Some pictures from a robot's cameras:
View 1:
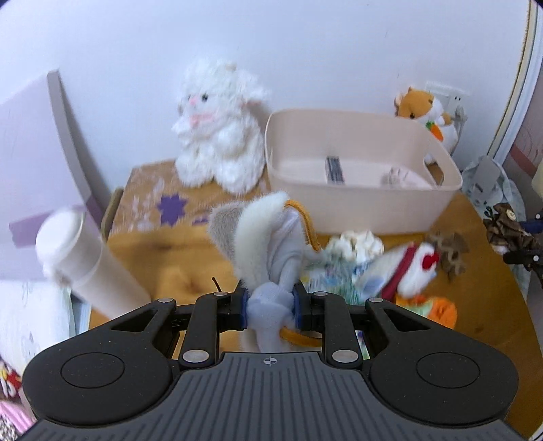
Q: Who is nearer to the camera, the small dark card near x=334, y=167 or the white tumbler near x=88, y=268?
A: The white tumbler.
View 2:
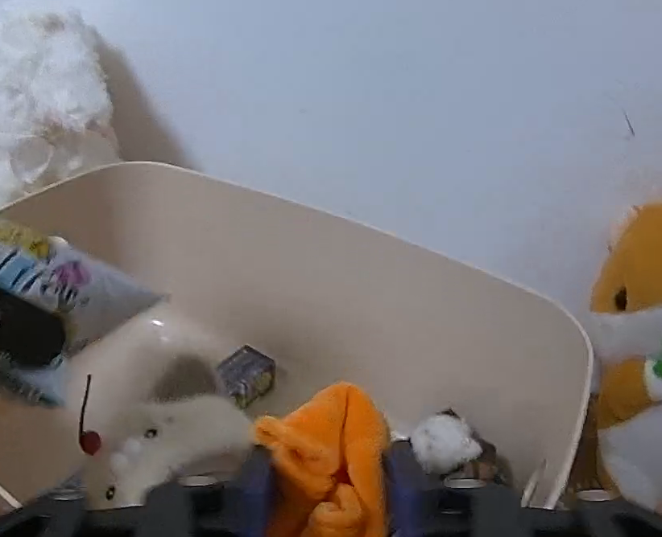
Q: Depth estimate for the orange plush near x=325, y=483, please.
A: 11.4 centimeters.
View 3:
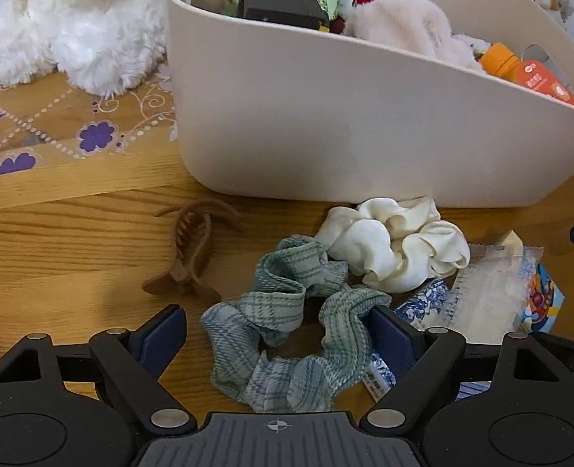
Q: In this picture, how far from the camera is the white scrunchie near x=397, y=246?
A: 17.5 centimeters.
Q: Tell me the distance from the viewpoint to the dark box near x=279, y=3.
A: 15.5 centimeters.
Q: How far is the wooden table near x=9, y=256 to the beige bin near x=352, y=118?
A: 19.1 centimeters.
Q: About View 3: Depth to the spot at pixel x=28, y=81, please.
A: 21.6 centimeters.
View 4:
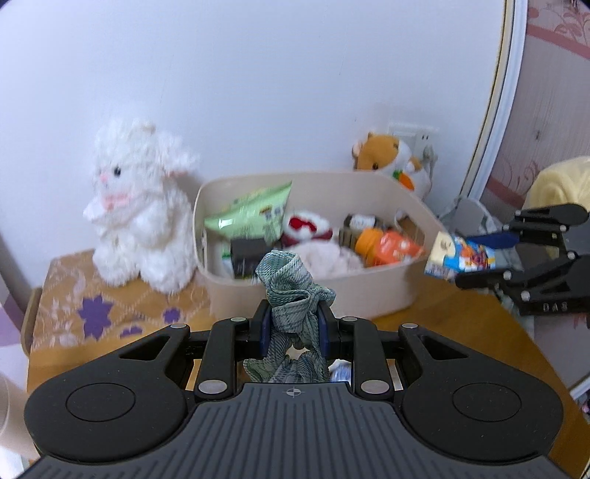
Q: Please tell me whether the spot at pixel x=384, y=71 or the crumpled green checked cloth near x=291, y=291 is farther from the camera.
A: The spot at pixel x=384, y=71.
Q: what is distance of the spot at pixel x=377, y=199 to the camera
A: 44.9 centimeters.
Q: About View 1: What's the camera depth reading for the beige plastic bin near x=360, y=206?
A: 30.7 centimeters.
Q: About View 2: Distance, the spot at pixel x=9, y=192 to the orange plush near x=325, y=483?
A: 30.2 centimeters.
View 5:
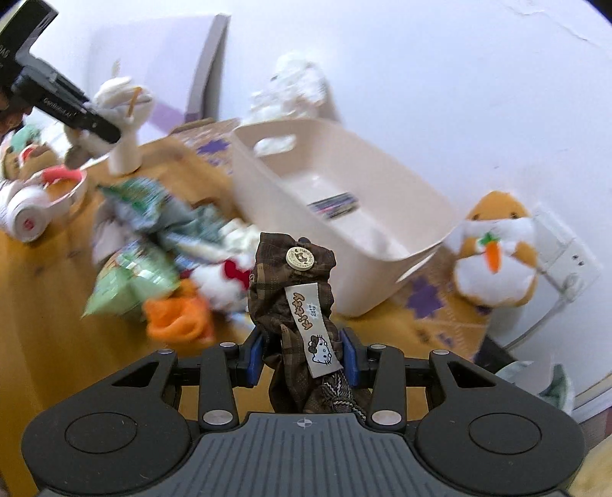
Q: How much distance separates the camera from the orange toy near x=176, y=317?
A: 22.6 centimeters.
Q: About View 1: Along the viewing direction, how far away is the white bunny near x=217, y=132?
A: 36.9 centimeters.
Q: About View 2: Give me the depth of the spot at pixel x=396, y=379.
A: 30.9 centimeters.
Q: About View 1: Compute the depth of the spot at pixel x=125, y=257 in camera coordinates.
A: 35.8 centimeters.
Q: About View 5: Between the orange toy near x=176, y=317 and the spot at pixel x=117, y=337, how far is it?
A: 9.7 centimeters.
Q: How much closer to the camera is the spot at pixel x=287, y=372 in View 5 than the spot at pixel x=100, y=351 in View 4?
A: 15.0 centimeters.
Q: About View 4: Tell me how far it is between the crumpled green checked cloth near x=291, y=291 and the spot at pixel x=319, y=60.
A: 41.2 centimeters.
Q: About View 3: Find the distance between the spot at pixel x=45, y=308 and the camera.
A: 15.2 centimeters.
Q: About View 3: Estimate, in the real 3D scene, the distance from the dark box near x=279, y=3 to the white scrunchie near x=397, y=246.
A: 13.4 centimeters.
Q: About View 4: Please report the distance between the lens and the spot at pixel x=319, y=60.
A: 38.2 centimeters.
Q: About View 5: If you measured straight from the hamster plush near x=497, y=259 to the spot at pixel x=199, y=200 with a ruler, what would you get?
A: 41.6 centimeters.
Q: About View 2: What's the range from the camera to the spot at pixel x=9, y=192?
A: 32.7 centimeters.
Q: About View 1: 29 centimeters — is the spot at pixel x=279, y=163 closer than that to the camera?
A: No.
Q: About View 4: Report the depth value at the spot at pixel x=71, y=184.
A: 34.4 centimeters.
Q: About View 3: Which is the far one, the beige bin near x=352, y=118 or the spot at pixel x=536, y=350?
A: The beige bin near x=352, y=118.
